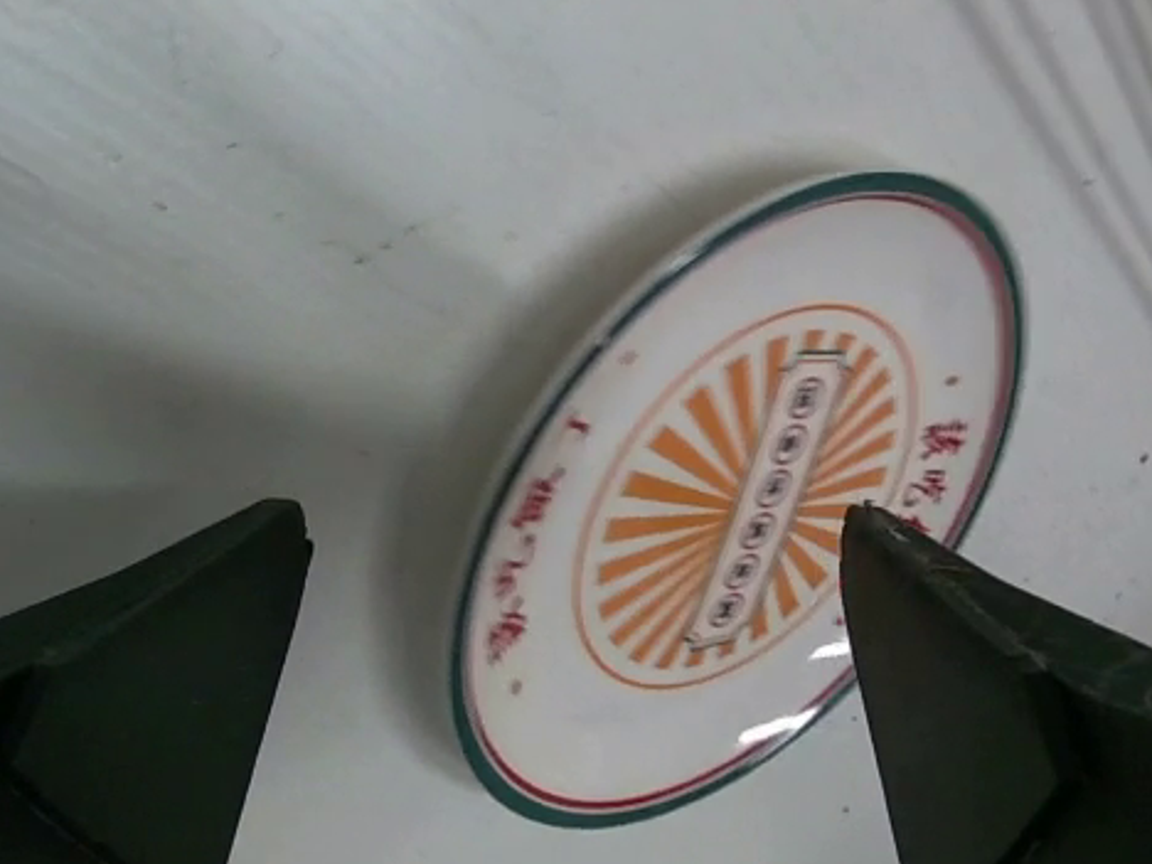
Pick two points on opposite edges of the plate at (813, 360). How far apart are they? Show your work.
Physical span ≈ 16.9 cm
Edges: (505, 801), (955, 190)
Span in the image = √((955 - 505)² + (801 - 190)²) = 759 px
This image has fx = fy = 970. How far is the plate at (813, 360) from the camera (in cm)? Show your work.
Distance = focal length · physical span / span in the image = 970 · 16.9 / 759 = 21.6 cm
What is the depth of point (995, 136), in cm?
24.2
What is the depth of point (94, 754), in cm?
9.1
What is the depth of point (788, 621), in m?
0.27
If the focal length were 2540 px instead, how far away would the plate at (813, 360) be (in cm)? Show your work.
Distance = focal length · physical span / span in the image = 2540 · 16.9 / 759 = 56.6 cm
